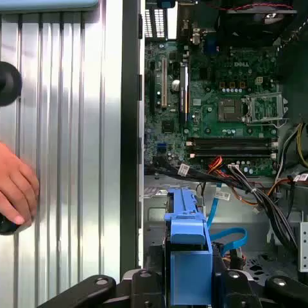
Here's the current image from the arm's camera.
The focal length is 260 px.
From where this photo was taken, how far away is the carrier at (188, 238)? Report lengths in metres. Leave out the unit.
0.124
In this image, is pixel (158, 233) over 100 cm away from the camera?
No.
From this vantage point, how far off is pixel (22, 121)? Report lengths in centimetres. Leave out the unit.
49.1
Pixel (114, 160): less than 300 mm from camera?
No.
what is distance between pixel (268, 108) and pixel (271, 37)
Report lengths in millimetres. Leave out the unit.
118
